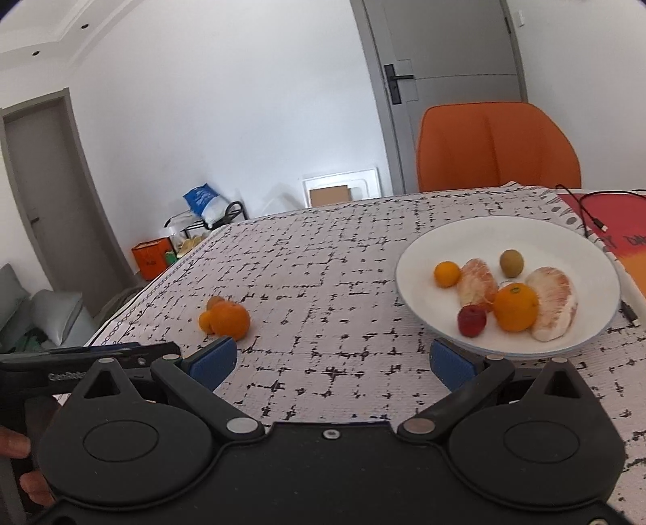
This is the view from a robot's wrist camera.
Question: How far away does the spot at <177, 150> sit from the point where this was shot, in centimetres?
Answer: 188.0 cm

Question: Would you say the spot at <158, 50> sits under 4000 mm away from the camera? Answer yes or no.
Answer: yes

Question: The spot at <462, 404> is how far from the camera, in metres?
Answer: 0.063 m

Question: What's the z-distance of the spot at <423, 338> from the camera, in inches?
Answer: 9.1 in

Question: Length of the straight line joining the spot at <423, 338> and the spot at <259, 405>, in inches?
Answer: 5.5 in

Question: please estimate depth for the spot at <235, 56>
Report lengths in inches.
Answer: 58.1 in

